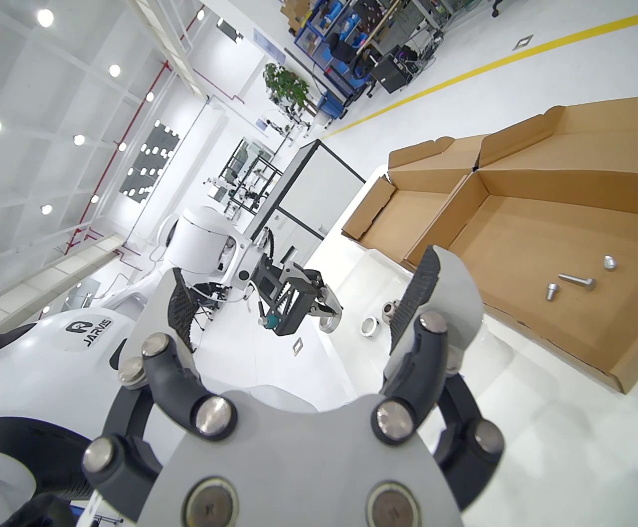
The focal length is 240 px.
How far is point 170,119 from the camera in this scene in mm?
5170

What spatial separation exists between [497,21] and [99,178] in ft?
23.011

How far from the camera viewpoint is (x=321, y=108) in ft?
16.928

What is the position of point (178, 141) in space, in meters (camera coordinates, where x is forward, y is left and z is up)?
(5.267, 2.882, 2.607)

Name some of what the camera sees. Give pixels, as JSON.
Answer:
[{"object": "loose ring", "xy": [369, 327]}]

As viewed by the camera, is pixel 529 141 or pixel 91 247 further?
pixel 91 247

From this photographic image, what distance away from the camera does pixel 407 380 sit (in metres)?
0.063

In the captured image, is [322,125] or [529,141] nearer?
[529,141]

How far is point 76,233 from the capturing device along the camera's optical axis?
5165 millimetres

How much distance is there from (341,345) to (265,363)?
7.282 feet

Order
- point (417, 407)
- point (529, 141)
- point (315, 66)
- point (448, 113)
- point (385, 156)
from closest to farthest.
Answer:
1. point (417, 407)
2. point (529, 141)
3. point (448, 113)
4. point (385, 156)
5. point (315, 66)

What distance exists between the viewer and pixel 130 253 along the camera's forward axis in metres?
5.717

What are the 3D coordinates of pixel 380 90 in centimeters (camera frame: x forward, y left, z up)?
(414.5, -133.0, 301.6)

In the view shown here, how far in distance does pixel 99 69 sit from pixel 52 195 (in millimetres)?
2295

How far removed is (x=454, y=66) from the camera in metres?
2.409

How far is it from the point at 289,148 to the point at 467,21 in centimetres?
372.7

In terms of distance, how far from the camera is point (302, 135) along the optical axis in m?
5.417

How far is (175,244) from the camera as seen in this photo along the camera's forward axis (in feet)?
1.091
